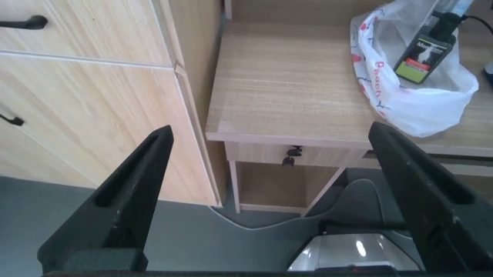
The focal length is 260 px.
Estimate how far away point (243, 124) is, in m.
0.464
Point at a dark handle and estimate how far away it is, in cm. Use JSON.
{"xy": [36, 22], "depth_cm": 32.6}
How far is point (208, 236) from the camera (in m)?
1.049
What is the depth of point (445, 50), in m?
0.448
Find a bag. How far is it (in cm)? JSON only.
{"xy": [421, 108], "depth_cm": 40.4}
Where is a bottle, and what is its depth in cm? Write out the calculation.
Pixel: (428, 49)
Edge pixels: (415, 35), (444, 57)
Size in the image = √((444 - 415)² + (57 - 35)²) = 36 px
Actual size ≈ 6.5 cm
Depth = focal length × actual size / size in the image = 260 × 6.5 / 36 = 46.9 cm
